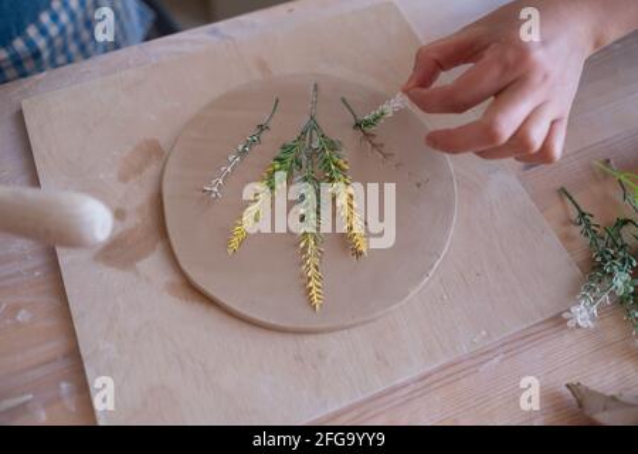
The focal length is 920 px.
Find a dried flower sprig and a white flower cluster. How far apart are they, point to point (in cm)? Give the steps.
Dried flower sprig: pixel (311, 172), depth ≈ 70.4 cm
White flower cluster: pixel (587, 309), depth ≈ 67.1 cm
Difference in the image plane ≈ 22.6 cm
Depth difference = 70.4 - 67.1 = 3.3 cm
Straight-line distance = √(difference in the image plane² + depth difference²) = √(22.6² + 3.3²) = 22.8 cm
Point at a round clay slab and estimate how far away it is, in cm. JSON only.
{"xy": [277, 253], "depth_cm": 67.4}
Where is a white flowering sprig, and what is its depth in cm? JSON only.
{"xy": [238, 156], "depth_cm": 70.8}
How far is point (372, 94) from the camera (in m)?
0.749
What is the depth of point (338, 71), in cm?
77.1
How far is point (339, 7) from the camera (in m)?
0.811
